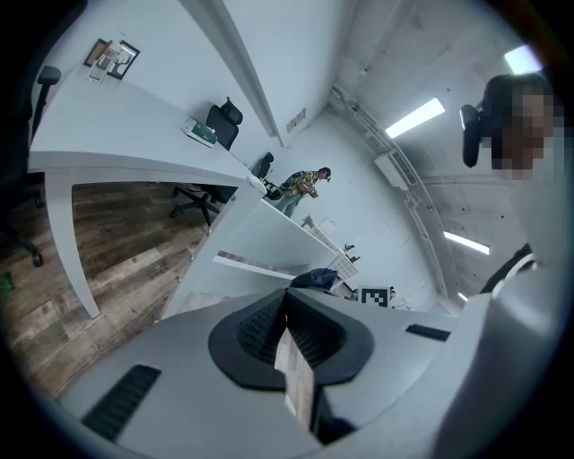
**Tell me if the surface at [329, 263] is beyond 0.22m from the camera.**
Yes.

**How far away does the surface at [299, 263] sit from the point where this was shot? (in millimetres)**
Close to 295mm.

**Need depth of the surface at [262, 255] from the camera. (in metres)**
Somewhere near 0.229m.

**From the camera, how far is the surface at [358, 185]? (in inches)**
I'd estimate 116.2in.

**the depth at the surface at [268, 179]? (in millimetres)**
3119mm, roughly.

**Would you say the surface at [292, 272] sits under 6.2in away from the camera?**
No.

